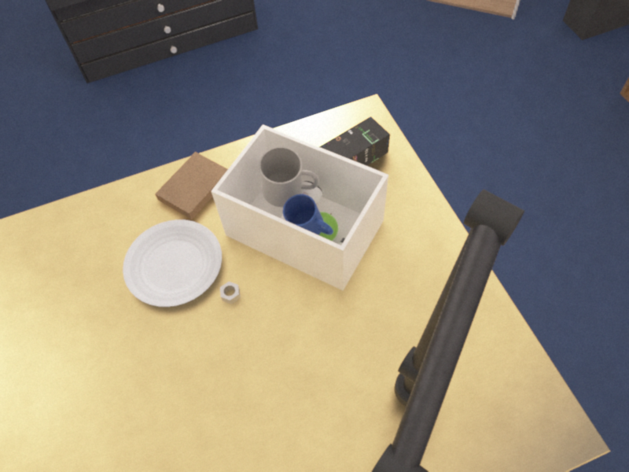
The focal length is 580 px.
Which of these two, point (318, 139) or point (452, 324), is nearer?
point (452, 324)

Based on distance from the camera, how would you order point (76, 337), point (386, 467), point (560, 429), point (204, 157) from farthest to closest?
1. point (204, 157)
2. point (76, 337)
3. point (560, 429)
4. point (386, 467)

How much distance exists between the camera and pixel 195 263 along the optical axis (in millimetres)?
1273

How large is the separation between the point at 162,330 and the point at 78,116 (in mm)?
1668

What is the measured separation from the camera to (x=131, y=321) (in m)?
1.21

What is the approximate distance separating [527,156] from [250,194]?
1.42m

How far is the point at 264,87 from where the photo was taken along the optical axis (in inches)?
101.15

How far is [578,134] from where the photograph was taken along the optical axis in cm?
235.7

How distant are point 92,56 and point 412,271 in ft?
6.36

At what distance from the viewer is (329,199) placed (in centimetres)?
134.5

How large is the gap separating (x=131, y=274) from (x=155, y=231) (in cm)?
11.5

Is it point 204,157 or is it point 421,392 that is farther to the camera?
point 204,157

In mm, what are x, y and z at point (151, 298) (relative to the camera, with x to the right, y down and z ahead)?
(-344, 132, 1219)

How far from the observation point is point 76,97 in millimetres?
2587

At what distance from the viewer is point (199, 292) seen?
4.002 ft

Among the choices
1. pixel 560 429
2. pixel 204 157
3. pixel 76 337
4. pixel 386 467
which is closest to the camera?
pixel 386 467

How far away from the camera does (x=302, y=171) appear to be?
117.5 centimetres

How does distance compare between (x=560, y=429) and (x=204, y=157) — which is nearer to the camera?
(x=560, y=429)

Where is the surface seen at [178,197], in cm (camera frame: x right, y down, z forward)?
(-31.7, -8.9, 134.1)

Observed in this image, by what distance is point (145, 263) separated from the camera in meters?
1.28

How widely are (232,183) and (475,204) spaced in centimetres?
62.0

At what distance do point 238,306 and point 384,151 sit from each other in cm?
51.9

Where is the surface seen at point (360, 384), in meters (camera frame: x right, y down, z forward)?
(0.089, 0.288, 1.121)
